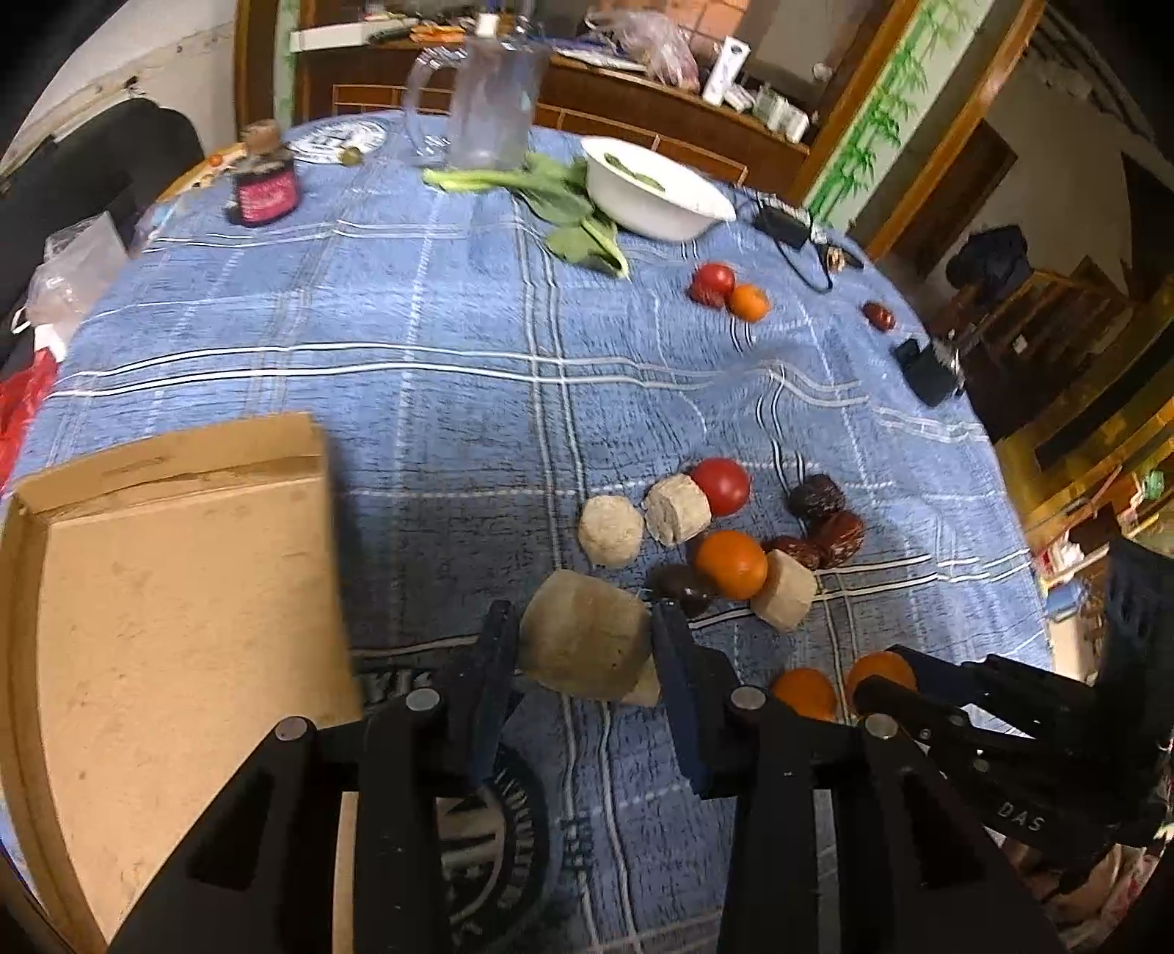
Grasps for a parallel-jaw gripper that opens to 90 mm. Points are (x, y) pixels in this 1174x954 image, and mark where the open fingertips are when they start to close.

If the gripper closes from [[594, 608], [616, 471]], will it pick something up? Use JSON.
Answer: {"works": true}

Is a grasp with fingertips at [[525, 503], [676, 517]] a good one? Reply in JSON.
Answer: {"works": false, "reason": "blocked"}

